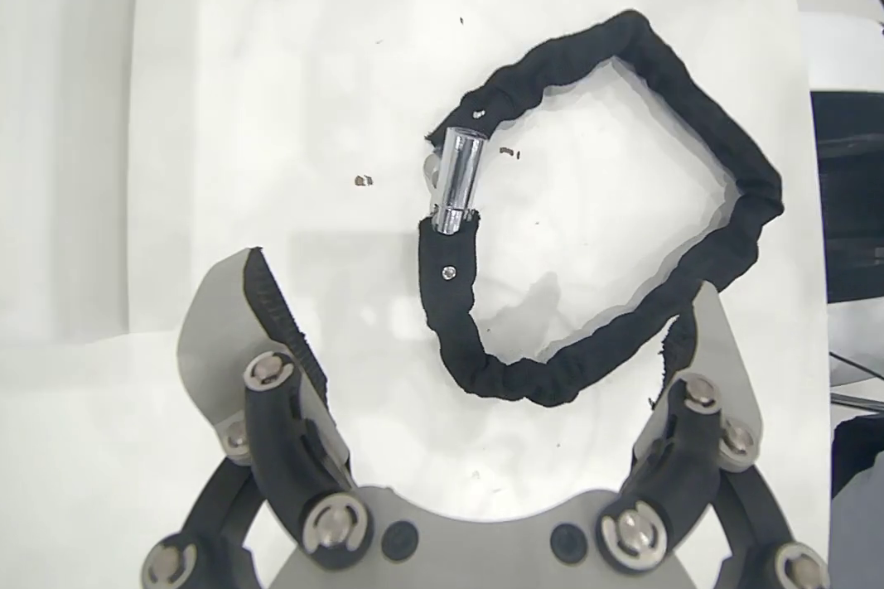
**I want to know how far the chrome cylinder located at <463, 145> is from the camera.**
Around 17.7 cm.

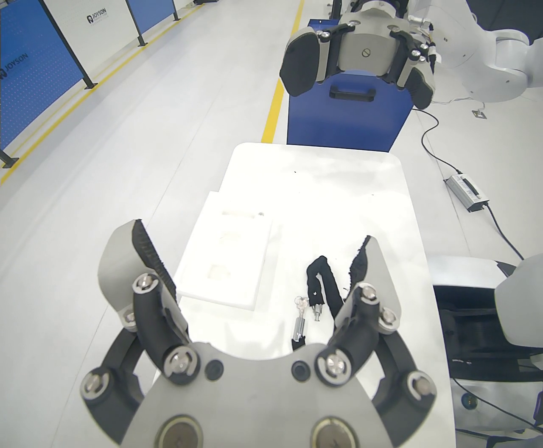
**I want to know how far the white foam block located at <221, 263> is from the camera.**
Around 49.4 cm.

